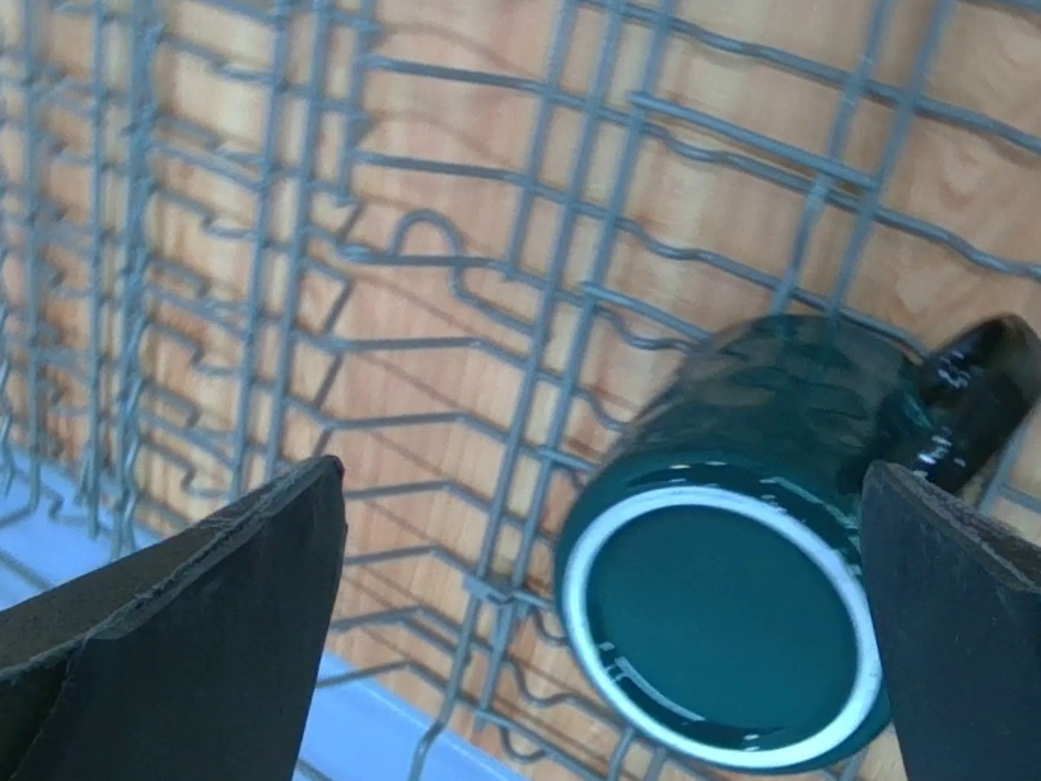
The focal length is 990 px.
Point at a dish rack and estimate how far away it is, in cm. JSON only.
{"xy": [330, 121], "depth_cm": 33.6}
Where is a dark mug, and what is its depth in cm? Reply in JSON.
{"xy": [707, 545], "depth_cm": 20.3}
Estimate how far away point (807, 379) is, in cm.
23.0
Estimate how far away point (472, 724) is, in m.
0.383
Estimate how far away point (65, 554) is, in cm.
45.7
